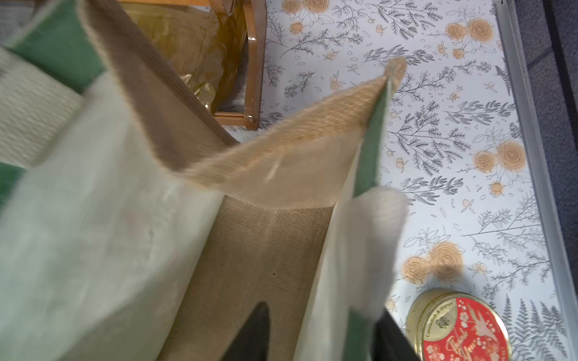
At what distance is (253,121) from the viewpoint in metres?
0.321

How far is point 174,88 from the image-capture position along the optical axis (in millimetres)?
124

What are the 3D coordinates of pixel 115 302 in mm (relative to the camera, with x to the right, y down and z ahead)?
(-119, 79, 186)

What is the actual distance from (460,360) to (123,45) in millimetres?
361

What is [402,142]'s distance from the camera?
33.1cm

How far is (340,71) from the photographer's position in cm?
35.8

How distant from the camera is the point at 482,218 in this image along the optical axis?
304mm

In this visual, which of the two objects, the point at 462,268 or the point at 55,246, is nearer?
the point at 55,246

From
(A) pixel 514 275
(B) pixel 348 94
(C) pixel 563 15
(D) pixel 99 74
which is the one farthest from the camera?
(C) pixel 563 15

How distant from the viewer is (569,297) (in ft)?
0.995

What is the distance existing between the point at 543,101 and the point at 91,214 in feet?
1.948

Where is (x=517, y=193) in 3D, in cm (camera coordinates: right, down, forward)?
(31.9, 1.7, 30.7)

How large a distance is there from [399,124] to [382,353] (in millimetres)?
319

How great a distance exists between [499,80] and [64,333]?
538 millimetres

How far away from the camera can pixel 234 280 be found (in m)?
0.303

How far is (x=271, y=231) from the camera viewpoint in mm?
313

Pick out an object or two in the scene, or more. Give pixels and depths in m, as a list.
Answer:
- round red-and-gold tin (462, 341): 0.244 m

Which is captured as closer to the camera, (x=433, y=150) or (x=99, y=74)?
(x=99, y=74)
